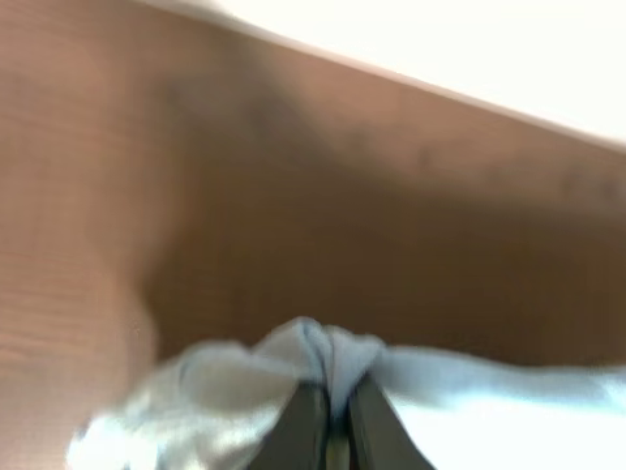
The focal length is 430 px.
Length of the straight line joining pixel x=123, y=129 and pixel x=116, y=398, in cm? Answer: roughly 23.6 centimeters
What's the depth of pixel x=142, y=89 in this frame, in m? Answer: 0.411 meters from the camera.
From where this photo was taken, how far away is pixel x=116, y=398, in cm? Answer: Around 35.8 centimeters.
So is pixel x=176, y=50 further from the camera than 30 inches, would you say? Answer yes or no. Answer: No.
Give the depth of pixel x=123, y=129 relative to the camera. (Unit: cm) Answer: 39.8 centimeters, roughly.
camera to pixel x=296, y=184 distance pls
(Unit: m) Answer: 0.447 meters from the camera.
